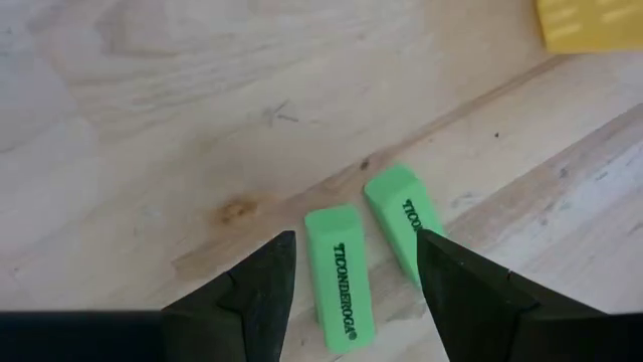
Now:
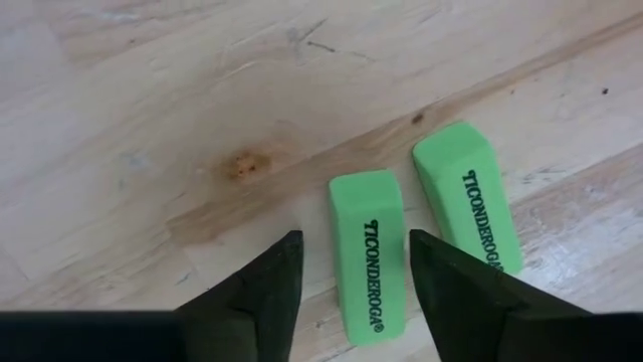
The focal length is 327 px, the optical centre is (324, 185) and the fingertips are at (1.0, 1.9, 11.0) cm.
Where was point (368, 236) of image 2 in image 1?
[337, 257]
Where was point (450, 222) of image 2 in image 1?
[399, 242]
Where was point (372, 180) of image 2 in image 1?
[335, 210]
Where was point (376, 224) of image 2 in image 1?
[343, 246]
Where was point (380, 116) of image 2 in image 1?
[336, 164]
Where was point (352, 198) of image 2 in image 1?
[323, 227]
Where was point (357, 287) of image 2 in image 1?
[331, 301]
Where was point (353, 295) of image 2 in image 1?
[329, 308]
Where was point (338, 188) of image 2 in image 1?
[311, 221]
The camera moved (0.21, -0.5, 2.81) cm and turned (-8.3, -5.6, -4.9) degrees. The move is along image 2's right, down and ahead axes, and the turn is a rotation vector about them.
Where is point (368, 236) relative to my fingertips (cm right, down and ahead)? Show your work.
Match in image 1: (337, 257)
Lens distortion: small
Without the rotation = (337, 257) rotated by (8.3, 5.6, 4.9) degrees = (365, 211)
Parallax in y = 211 - 236 = -25 px
Pixels from centre = 211 - 185 = 26 px
Depth = (focal length * move down - pixels from centre * move ahead) / parallax = (327 * (-0.5) - 26 * 2.81) / (-25) = (-163.5 - 73.06) / (-25) = -236.56 / (-25) = 9.5 cm
Right of the camera = (x - centre x) * depth / focal length = (368 - 324) * 9.5 / 327 = 1.3 cm
Down from the camera = (y - centre y) * depth / focal length = (236 - 185) * 9.5 / 327 = 1.5 cm
From the fingertips = (right, down, depth) - fingertips = (1.3, 1.5, 9.5) - (1.0, 1.9, 11.0) = (0.3, -0.4, -1.5) cm
Is that point where the fingertips would close? yes
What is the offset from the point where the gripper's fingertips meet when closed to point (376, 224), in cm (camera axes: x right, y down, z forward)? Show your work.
Match in image 1: (343, 246)
Lens distortion: small
Without the rotation = (343, 246) rotated by (8.3, 5.6, 4.9) degrees = (372, 201)
Parallax in y = 201 - 224 = -23 px
Pixels from centre = 201 - 185 = 16 px
Depth = (focal length * move down - pixels from centre * move ahead) / parallax = (327 * (-0.5) - 16 * 2.81) / (-23) = (-163.5 - 44.96) / (-23) = -208.46 / (-23) = 9.1 cm
Right of the camera = (x - centre x) * depth / focal length = (376 - 324) * 9.1 / 327 = 1.4 cm
Down from the camera = (y - centre y) * depth / focal length = (224 - 185) * 9.1 / 327 = 1.1 cm
From the fingertips = (right, down, depth) - fingertips = (1.4, 1.1, 9.1) - (1.0, 1.9, 11.0) = (0.4, -0.8, -1.9) cm
Is that point where the fingertips would close? maybe
